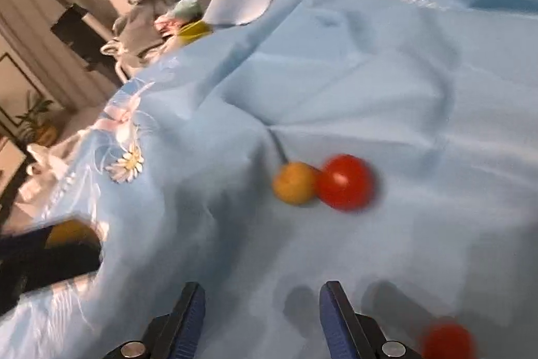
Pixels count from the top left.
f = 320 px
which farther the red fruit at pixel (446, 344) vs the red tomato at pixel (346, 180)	the red tomato
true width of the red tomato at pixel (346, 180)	0.03 m
